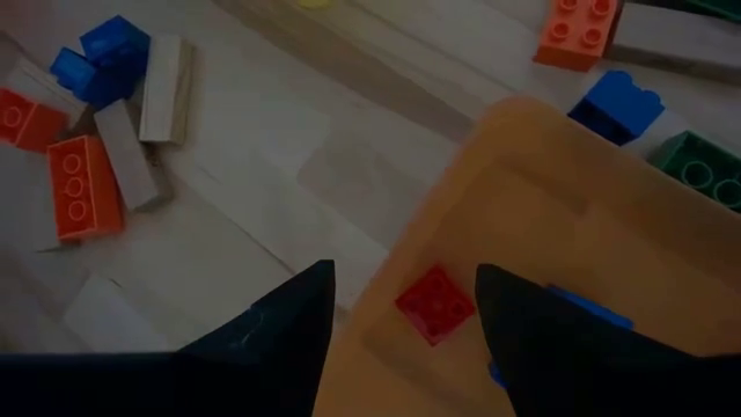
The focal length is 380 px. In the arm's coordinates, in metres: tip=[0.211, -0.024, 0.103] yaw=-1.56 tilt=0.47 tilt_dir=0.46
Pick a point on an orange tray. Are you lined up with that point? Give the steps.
Orange tray: at (579, 209)
Going straight down, the gripper lands at: (436, 254)
Offset right in the image ≈ 0.079 m
Offset up in the image ≈ 0.026 m
Image right, in the arm's axes = (cos(yaw), sin(yaw)) = (cos(-1.56), sin(-1.56)) = (0.011, -1.000)
Image up, in the arm's axes = (-sin(yaw), cos(yaw)) = (1.000, 0.011)
Move = offset right · image right + offset up · image up = 0.079 · (0.011, -1.000) + 0.026 · (1.000, 0.011) = (0.027, -0.079) m
New position = tip + move = (0.211, -0.024) + (0.027, -0.079) = (0.238, -0.103) m
Distance to move = √(0.027² + (-0.079)²) = 0.083 m
Lined up (within 0.02 m)? 0.083 ≥ 0.02, so no
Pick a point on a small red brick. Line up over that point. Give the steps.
Small red brick: at (434, 304)
Going straight down, the gripper lands at: (436, 254)
Offset right in the image ≈ 0.000 m
Offset up in the image ≈ -0.025 m
Image right, in the arm's axes = (cos(yaw), sin(yaw)) = (cos(-1.56), sin(-1.56)) = (0.011, -1.000)
Image up, in the arm's axes = (-sin(yaw), cos(yaw)) = (1.000, 0.011)
Move = offset right · image right + offset up · image up = 0.000 · (0.011, -1.000) + (-0.025) · (1.000, 0.011) = (-0.025, 0.000) m
New position = tip + move = (0.211, -0.024) + (-0.025, 0.000) = (0.186, -0.024) m
Distance to move = √((-0.025)² + 0.000²) = 0.025 m
Already lined up (within 0.02 m)? 0.025 ≥ 0.02, so no
